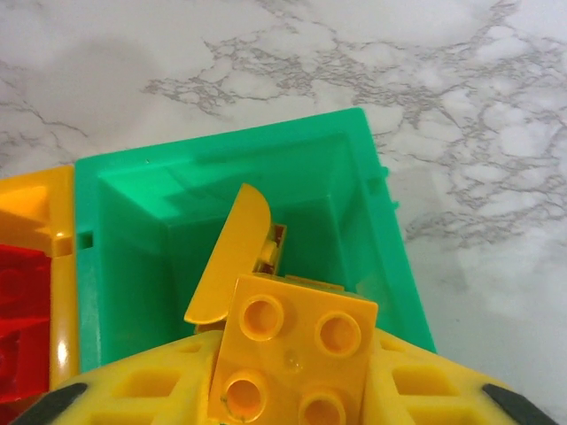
Straight-line range from the fingertips to the square yellow brick at pixel [297, 354]: 0.9in.
The left-right offset of the green bin at pixel [132, 235] with respect to the end effector is 2.7in to the left.
